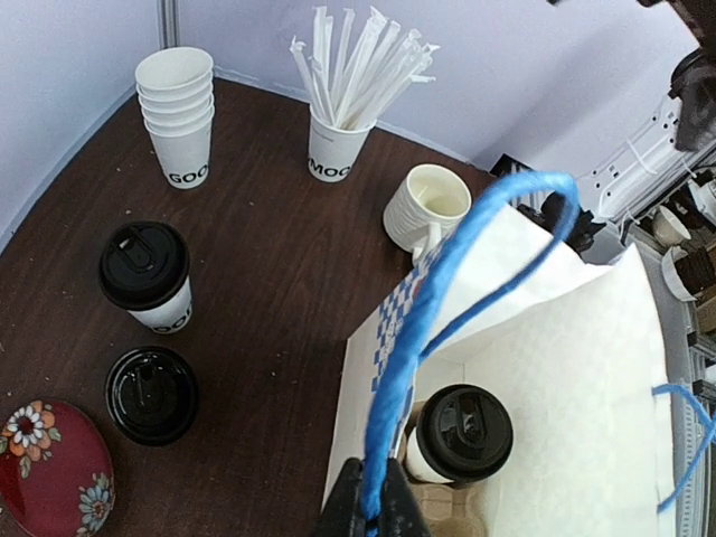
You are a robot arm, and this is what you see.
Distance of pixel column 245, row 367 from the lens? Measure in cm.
38.7 centimeters
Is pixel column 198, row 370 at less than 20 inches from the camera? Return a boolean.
true
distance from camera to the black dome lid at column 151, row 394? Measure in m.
0.290 meters
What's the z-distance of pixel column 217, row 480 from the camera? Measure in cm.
32.4 centimeters
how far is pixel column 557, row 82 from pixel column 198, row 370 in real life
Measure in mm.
678 millimeters
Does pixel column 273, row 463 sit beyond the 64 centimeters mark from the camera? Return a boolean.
false
